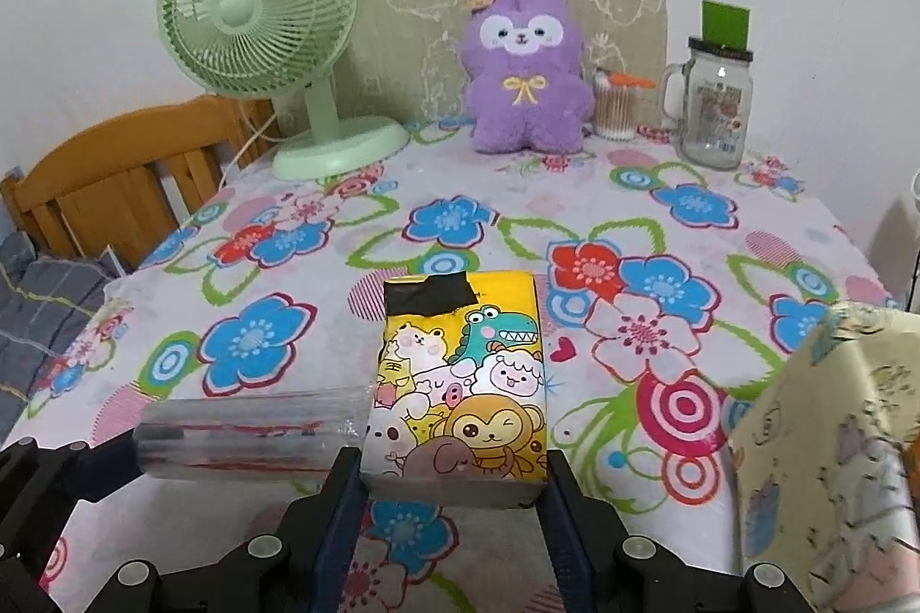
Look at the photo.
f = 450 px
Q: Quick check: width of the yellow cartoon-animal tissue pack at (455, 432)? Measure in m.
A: 0.047
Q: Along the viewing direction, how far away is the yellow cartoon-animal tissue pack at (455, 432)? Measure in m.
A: 0.114
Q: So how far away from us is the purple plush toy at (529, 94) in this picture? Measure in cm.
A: 40.3
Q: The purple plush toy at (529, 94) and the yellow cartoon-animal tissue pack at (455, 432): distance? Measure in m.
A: 0.409
